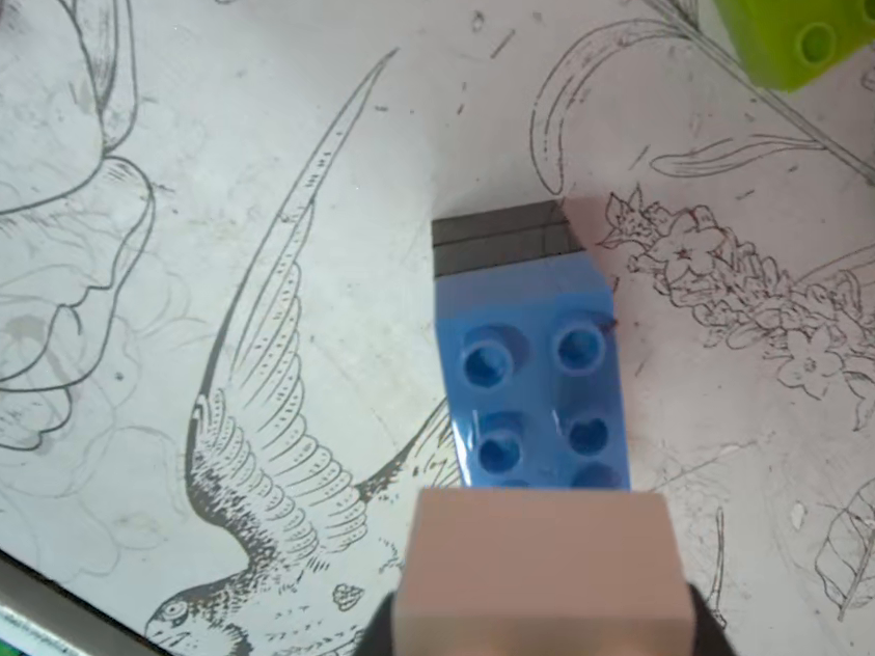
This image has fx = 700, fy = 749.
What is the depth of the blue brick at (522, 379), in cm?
12.2
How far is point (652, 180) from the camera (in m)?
0.18
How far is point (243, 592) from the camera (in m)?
0.19
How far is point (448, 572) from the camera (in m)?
0.08
